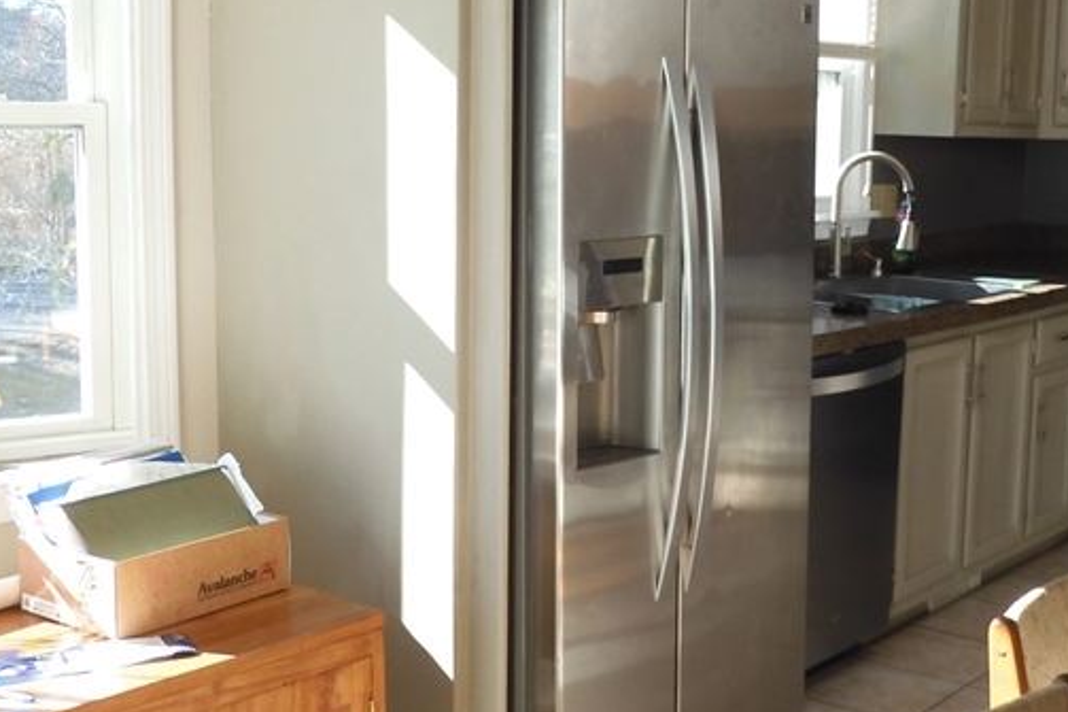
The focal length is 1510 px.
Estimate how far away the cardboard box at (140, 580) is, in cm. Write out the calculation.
Edges: (19, 594), (291, 570)
True span ≈ 43.6 cm
Span in the image = √((291 − 19)² + (594 − 570)²) = 273 px
Distance = focal length × true span ÷ span in the image = 1510 × 43.6 ÷ 273 = 241.2 cm
